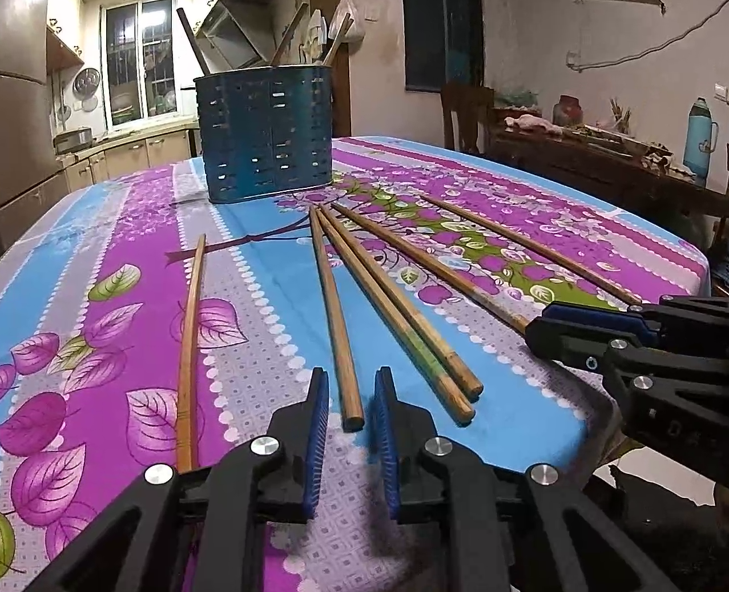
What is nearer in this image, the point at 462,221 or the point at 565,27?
the point at 462,221

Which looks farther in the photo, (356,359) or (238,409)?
(356,359)

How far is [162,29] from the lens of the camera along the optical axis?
2263mm

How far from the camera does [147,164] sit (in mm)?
2407

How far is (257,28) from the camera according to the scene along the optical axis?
5.794 feet

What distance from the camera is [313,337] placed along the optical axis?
0.532 feet

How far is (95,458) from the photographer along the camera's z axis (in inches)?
3.69

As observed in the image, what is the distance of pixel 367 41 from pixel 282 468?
182.6cm

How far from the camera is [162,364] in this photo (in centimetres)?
14.2

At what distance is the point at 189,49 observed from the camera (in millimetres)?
2505

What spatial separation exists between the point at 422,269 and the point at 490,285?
0.143 feet

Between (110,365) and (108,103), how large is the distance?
363.5 centimetres

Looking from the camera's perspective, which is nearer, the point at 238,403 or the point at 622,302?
the point at 238,403

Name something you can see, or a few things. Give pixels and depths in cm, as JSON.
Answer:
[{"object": "holder", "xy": [265, 139], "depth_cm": 32.9}, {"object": "cloth", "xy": [64, 270], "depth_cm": 22.1}]

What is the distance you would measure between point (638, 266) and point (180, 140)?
314.7cm

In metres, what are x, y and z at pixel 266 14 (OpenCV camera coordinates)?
(-0.642, -1.914, 1.754)

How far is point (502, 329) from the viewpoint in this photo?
166mm

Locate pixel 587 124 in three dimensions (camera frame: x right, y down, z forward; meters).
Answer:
(1.398, -1.045, 1.669)
